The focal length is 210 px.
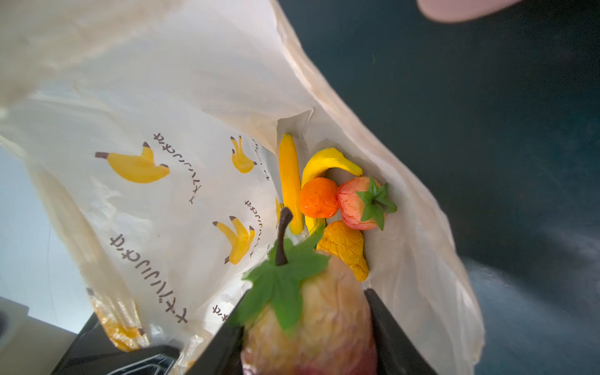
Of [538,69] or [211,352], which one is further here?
[538,69]

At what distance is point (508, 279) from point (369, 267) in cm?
14.7

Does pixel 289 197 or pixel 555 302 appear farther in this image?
pixel 289 197

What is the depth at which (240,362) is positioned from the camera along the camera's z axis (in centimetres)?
6.6

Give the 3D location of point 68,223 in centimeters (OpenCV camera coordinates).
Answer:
(-15.2, 2.5, 13.3)

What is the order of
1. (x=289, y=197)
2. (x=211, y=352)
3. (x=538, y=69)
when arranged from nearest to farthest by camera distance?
(x=211, y=352), (x=538, y=69), (x=289, y=197)

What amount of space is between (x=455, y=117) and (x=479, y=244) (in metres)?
0.095

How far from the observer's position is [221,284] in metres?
0.224

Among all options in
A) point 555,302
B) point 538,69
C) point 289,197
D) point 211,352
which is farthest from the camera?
point 289,197

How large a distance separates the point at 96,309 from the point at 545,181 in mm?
294

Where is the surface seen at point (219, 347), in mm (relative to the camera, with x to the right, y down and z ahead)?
(-26, 46, 62)

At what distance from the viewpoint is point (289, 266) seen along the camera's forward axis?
78mm

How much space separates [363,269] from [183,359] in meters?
0.203

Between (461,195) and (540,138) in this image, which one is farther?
(461,195)

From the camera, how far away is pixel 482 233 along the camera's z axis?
16.3cm

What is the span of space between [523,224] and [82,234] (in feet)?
0.958

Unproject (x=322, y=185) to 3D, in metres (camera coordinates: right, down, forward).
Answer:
(0.020, 0.006, 0.274)

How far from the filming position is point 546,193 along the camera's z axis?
5.00 inches

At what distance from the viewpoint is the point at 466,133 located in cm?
15.3

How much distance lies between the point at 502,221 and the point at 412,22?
0.154 meters

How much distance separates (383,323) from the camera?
0.227 ft

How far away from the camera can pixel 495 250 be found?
0.158 metres

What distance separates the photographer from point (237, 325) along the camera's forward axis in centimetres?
6.9
